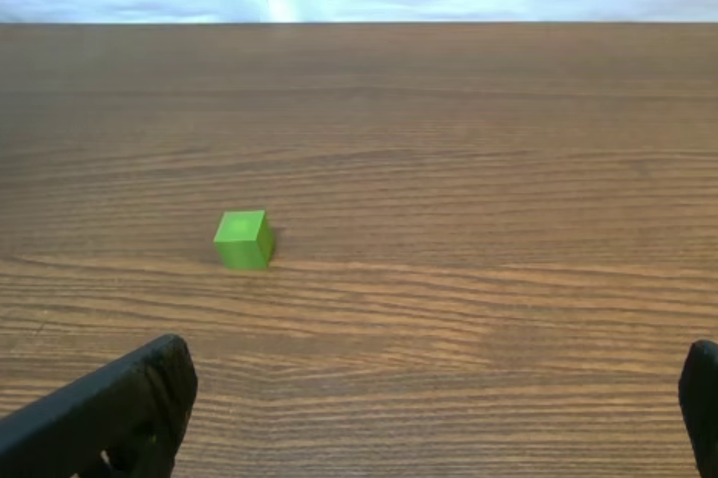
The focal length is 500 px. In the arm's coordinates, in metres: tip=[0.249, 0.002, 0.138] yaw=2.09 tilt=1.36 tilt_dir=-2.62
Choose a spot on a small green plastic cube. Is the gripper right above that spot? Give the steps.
Small green plastic cube: pixel (245, 238)
Spot straight below the gripper: below the picture
Gap right in the picture: about -0.123 m
Gap up in the picture: about 0.168 m
Picture right, in the arm's axes = (cos(yaw), sin(yaw)) = (cos(2.09), sin(2.09)) = (-0.496, 0.868)
Picture up, in the arm's axes = (-sin(yaw), cos(yaw)) = (-0.868, -0.496)
Move = gap right * picture right + gap up * picture up = -0.123 * (-0.496, 0.868) + 0.168 * (-0.868, -0.496) = (-0.085, -0.190) m
Target = tip + move = (0.249, 0.002) + (-0.085, -0.190) = (0.164, -0.188) m
Length of the move = sqrt((-0.085)^2 + (-0.190)^2) = 0.208 m
Lined up (within 0.02 m)? 0.208 >= 0.02, so no
